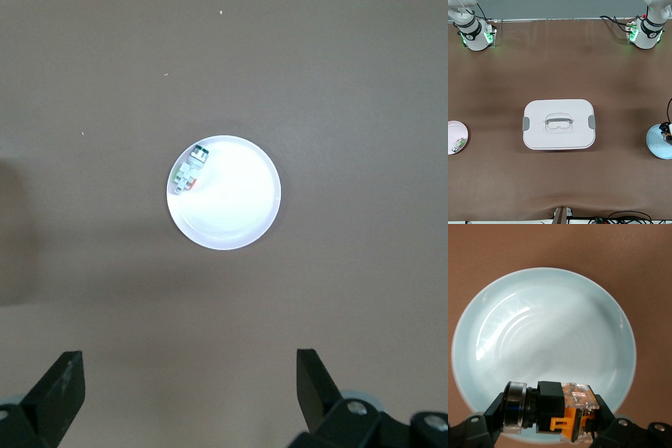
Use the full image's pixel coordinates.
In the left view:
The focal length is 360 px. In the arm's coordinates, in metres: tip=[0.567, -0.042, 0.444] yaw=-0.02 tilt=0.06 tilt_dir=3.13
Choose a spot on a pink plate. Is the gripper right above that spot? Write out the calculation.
Pink plate: at (235, 201)
Going straight down, the gripper lands at: (220, 230)
Offset right in the image ≈ 0.026 m
Offset up in the image ≈ 0.049 m
Image right, in the arm's axes = (cos(yaw), sin(yaw)) = (cos(-0.02), sin(-0.02)) = (1.000, -0.020)
Image up, in the arm's axes = (-sin(yaw), cos(yaw)) = (0.020, 1.000)
Move = offset right × image right + offset up × image up = 0.026 × (1.000, -0.020) + 0.049 × (0.020, 1.000) = (0.027, 0.048) m
New position = tip + move = (0.567, -0.042) + (0.027, 0.048) = (0.594, 0.006) m
Distance to move = √(0.027² + 0.048²) = 0.055 m
Lined up (within 0.02 m)? 0.055 ≥ 0.02, so no
